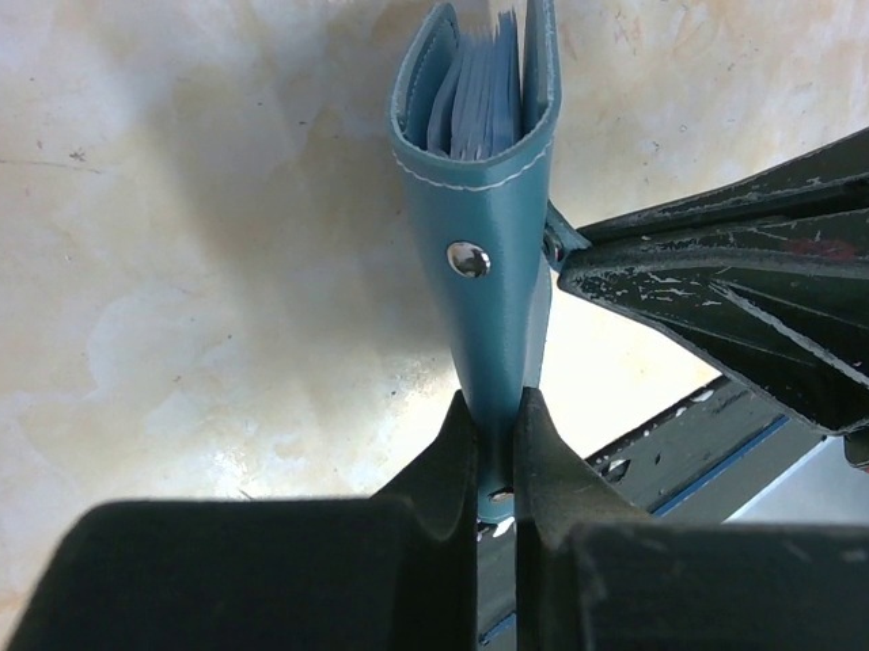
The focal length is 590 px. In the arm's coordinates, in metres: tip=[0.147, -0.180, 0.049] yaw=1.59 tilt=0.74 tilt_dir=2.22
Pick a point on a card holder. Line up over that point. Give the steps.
Card holder: at (478, 200)
Spot straight below the gripper: (425, 341)
Gap right in the picture ≈ -0.027 m (measured parallel to the ground, though from here the point appears right of the landing spot)
Gap up in the picture ≈ 0.063 m
Picture right, in the arm's axes = (cos(yaw), sin(yaw)) = (cos(1.59), sin(1.59)) = (-0.019, 1.000)
Picture up, in the arm's axes = (-sin(yaw), cos(yaw)) = (-1.000, -0.019)
Move = gap right × picture right + gap up × picture up = -0.027 × (-0.019, 1.000) + 0.063 × (-1.000, -0.019) = (-0.062, -0.028) m
New position = tip + move = (0.147, -0.180) + (-0.062, -0.028) = (0.085, -0.208) m
Length of the move = √((-0.062)² + (-0.028)²) = 0.068 m
Already lined up (within 0.02 m)? 0.068 ≥ 0.02, so no
